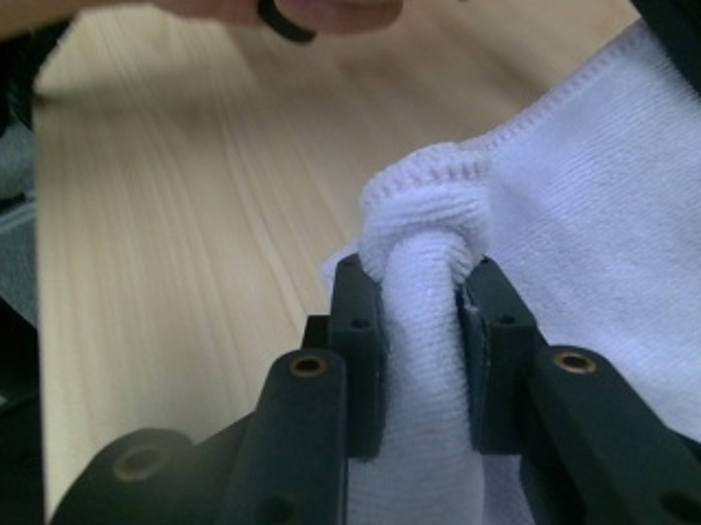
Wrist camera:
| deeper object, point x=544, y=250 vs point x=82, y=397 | Point x=82, y=397 |
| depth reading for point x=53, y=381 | 6.1 inches |
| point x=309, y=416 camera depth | 2.3 inches |
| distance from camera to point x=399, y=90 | 7.6 inches |
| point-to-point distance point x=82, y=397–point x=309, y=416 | 4.9 inches |
